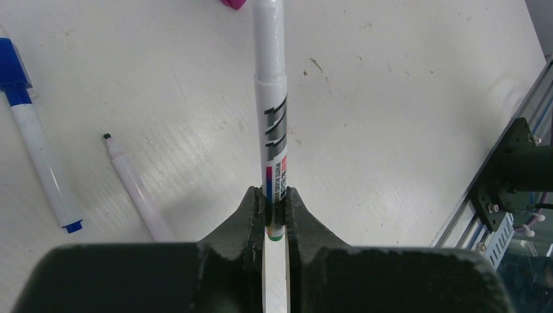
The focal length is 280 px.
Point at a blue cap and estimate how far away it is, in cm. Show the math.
Position in the image: (14, 78)
Opposite edges: (15, 47), (15, 104)
Size in the image = 104 - 47 = 57 px
True size ≈ 3.1 cm
Distance = focal length × true size / size in the image = 280 × 3.1 / 57 = 15.2 cm
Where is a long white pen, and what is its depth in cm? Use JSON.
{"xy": [267, 12], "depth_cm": 7.0}
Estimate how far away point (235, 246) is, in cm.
7.4
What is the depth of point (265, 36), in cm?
7.3
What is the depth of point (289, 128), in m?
0.233
